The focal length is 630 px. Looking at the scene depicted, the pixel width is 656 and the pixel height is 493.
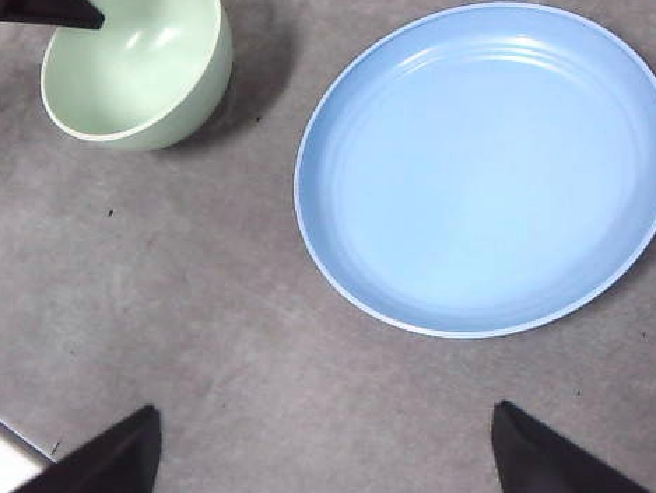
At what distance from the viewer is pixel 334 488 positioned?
0.32 m

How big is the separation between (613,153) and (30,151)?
0.41 m

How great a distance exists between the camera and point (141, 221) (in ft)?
1.41

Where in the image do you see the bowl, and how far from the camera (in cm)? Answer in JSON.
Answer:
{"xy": [140, 58], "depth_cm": 46.0}

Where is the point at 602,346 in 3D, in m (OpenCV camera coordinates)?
(0.135, 0.049, 0.310)

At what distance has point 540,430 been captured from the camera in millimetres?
106

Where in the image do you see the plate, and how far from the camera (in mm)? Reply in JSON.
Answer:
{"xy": [486, 170], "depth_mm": 360}

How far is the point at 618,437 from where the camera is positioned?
293 mm

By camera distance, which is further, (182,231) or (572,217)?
(182,231)

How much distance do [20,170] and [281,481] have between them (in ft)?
1.03

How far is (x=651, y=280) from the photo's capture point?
31.5cm

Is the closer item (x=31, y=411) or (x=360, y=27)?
(x=31, y=411)

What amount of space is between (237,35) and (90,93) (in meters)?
0.11

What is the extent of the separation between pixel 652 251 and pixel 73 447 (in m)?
0.34

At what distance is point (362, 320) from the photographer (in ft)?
1.16

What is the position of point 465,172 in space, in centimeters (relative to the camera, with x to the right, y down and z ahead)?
(7.8, -4.2, 36.4)

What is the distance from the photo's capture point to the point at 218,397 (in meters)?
0.36

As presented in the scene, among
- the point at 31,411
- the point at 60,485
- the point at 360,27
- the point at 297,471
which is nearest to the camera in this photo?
the point at 60,485

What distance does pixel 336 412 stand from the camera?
1.112 feet
